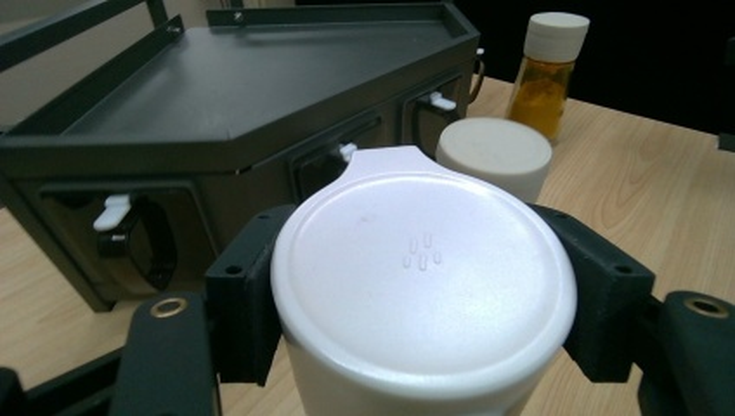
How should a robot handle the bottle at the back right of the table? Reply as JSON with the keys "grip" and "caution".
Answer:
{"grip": "Close the fingers around the sides of the clear body, below the white cap.", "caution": "Squeeze gently and keep it upright, since it may be breakable and has amber-coloured contents."}
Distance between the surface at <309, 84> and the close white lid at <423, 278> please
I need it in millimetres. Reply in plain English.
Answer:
The distance is about 290 mm.
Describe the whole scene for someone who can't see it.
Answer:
Two black gripper fingers hold a white, round-topped container in the foreground, above a light wood table. Behind it to the left is a dark unit with a tray-like top and compartments below that have black handles and small white tabs. To the right are another pale round-topped container and a clear bottle with a white cap and amber contents.
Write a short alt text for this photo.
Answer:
A robot gripper holds a container on a wooden table, near a dark rack and other containers.
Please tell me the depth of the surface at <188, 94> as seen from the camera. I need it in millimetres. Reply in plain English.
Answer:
About 321 mm.
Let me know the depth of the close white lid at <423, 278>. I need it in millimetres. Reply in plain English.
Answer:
70 mm or so.
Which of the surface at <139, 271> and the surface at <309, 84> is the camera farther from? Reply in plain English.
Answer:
The surface at <309, 84> is further away.
